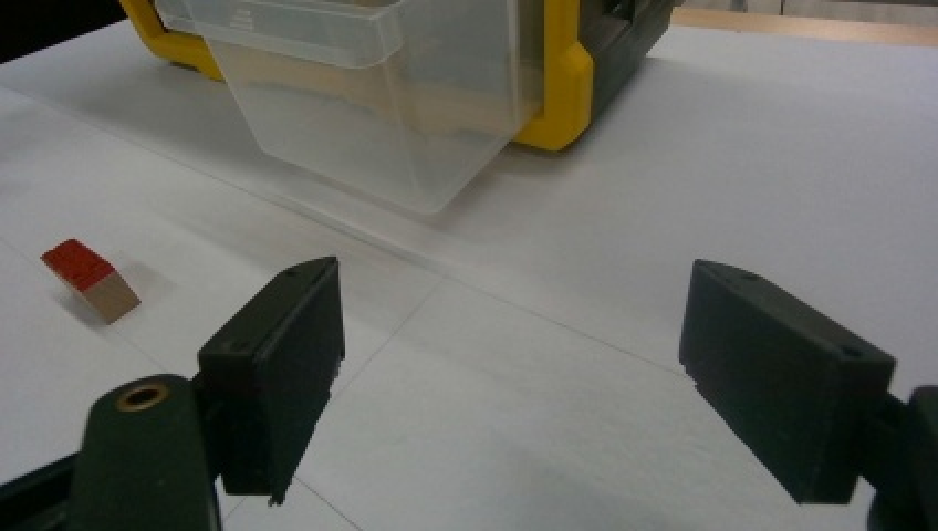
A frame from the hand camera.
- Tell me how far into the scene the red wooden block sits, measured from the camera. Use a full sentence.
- From the viewpoint of this photo, the red wooden block is 0.19 m away.
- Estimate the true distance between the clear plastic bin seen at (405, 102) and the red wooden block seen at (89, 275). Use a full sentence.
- Between the clear plastic bin seen at (405, 102) and the red wooden block seen at (89, 275), the distance is 0.15 m.
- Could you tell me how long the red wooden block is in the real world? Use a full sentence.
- The estimated length of the red wooden block is 0.04 m.
